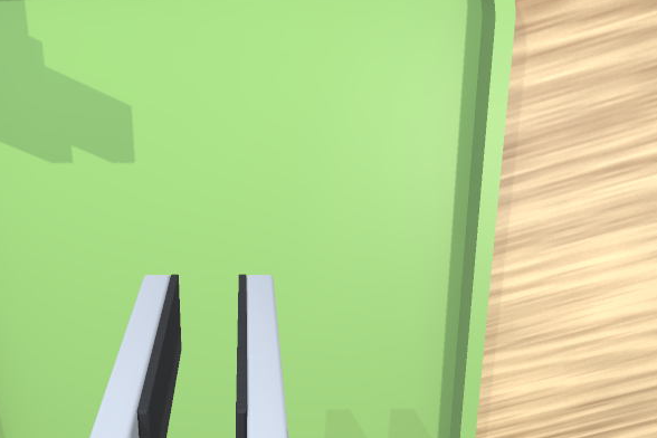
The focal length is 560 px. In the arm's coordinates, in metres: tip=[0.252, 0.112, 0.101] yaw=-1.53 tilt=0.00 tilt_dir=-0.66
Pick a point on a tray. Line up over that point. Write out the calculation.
Tray: pixel (205, 167)
Going straight down, the gripper lands at: (221, 192)
Error right in the picture ≈ -0.006 m
Error up in the picture ≈ 0.009 m
Picture right, in the arm's axes = (cos(yaw), sin(yaw)) = (cos(-1.53), sin(-1.53)) = (0.041, -0.999)
Picture up, in the arm's axes = (-sin(yaw), cos(yaw)) = (0.999, 0.041)
Move = error right * picture right + error up * picture up = -0.006 * (0.041, -0.999) + 0.009 * (0.999, 0.041) = (0.009, 0.006) m
Goal = tip + move = (0.252, 0.112) + (0.009, 0.006) = (0.261, 0.118) m
Distance to move = sqrt(0.009^2 + 0.006^2) = 0.011 m
Lined up already (within 0.02 m)? 0.011 < 0.02, so yes
